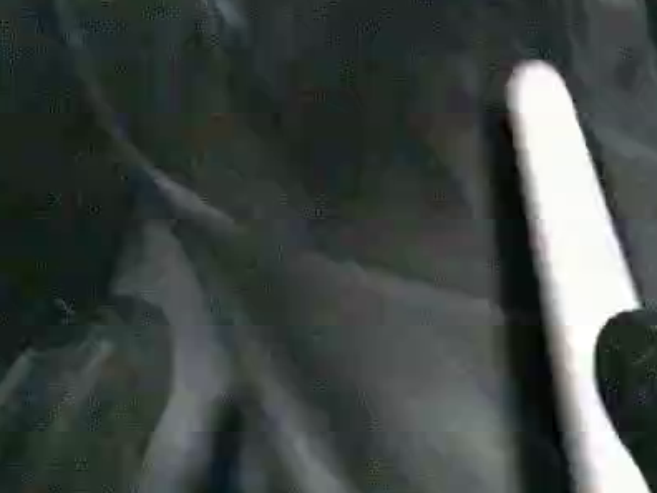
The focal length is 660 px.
So which is further, the point at (399, 170) or the point at (14, 279)?
The point at (399, 170)
Work out how far the point at (538, 379) is from the point at (399, 170).
0.102 m
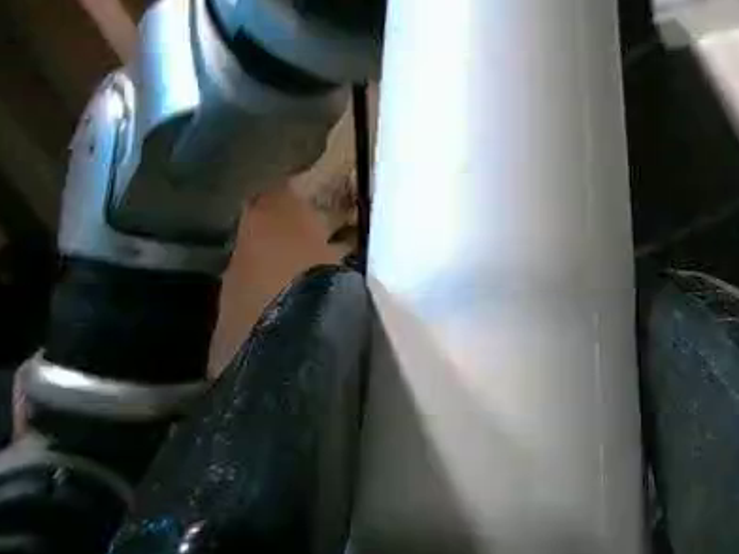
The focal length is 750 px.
So which is further, the point at (530, 153) or the point at (249, 434)?
The point at (530, 153)
Work out how far the point at (511, 219) is from the point at (306, 315).
0.030 m
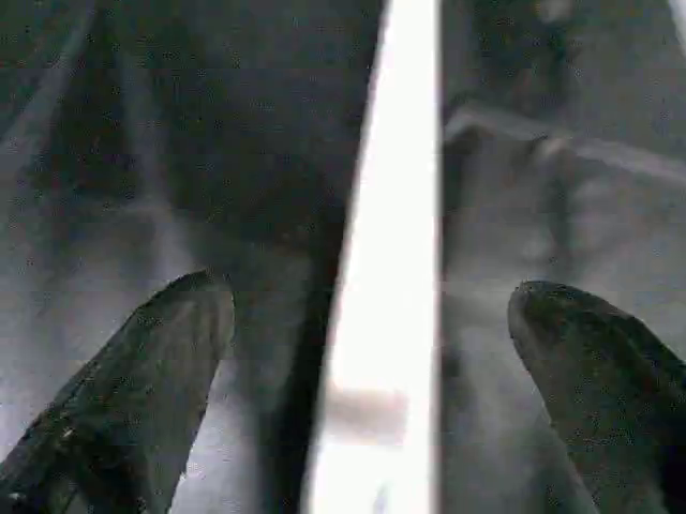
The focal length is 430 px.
So which is further, the point at (74, 184) or the point at (145, 342)?
The point at (74, 184)
Work out how far the point at (445, 463) is from the point at (145, 342).
0.137 m
